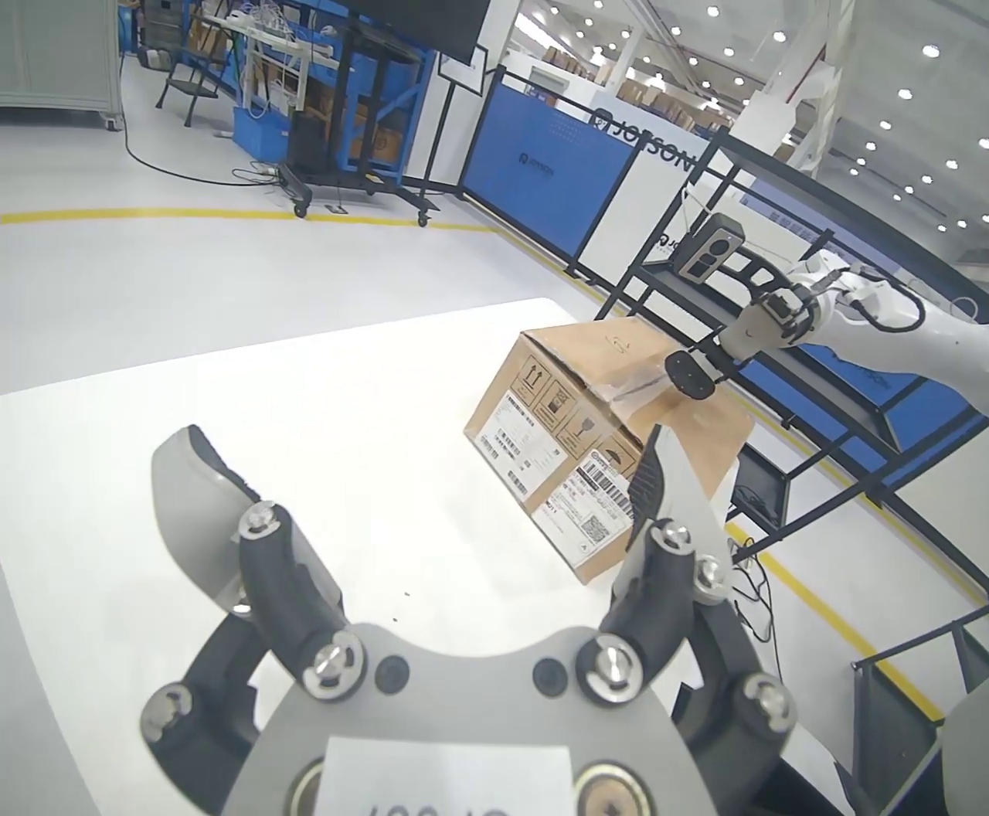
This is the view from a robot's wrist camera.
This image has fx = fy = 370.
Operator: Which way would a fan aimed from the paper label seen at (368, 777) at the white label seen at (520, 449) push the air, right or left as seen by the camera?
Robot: right
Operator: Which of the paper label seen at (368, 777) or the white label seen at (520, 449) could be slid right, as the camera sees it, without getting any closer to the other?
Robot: the white label
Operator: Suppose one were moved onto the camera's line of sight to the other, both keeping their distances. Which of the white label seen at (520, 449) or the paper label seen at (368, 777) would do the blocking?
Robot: the paper label
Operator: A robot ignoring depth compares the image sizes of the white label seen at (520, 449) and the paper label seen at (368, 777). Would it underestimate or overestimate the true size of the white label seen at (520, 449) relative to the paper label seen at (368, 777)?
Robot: underestimate
